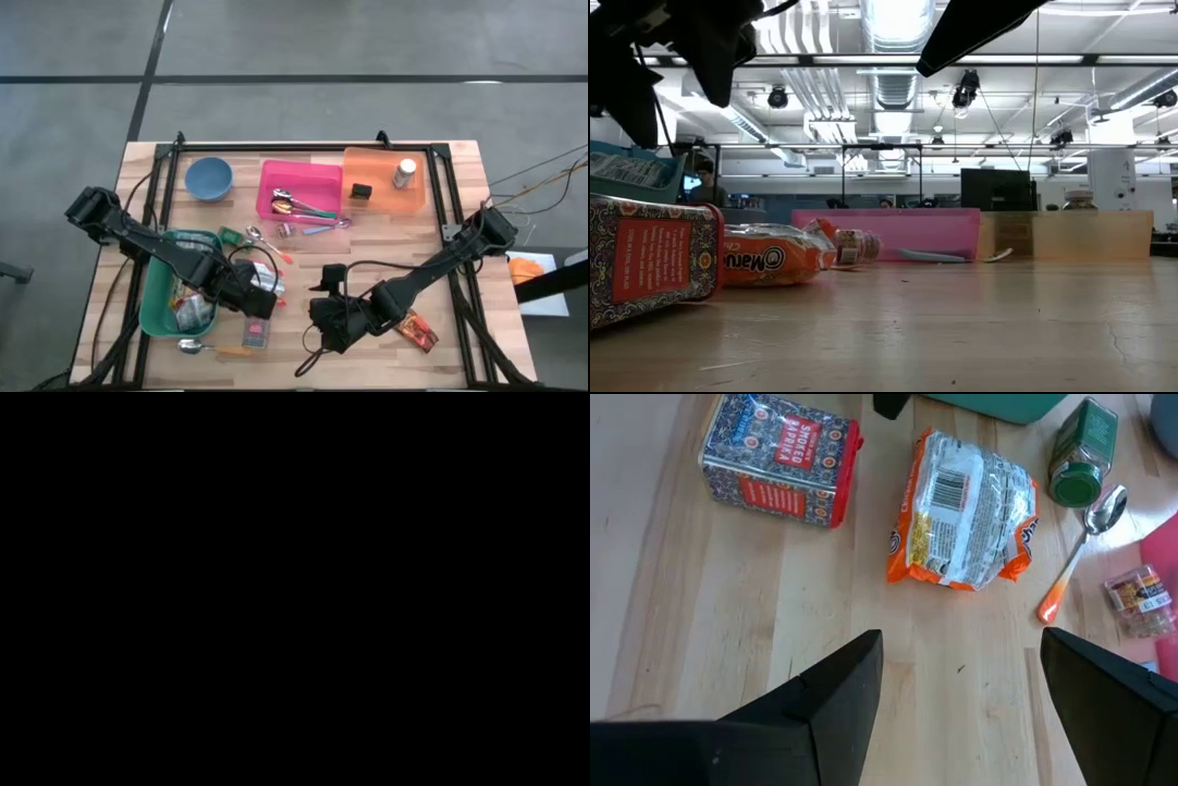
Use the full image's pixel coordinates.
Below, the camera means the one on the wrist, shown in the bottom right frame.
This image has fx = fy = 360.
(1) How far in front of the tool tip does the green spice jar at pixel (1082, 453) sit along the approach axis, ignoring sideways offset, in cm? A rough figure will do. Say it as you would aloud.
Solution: Twenty-four centimetres.
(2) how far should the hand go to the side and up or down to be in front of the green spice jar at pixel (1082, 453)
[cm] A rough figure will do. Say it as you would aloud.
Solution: Twelve centimetres right and six centimetres up.
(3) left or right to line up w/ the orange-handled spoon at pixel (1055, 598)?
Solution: Right.
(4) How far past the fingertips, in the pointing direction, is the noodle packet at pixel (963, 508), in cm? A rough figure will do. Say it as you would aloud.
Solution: Sixteen centimetres.
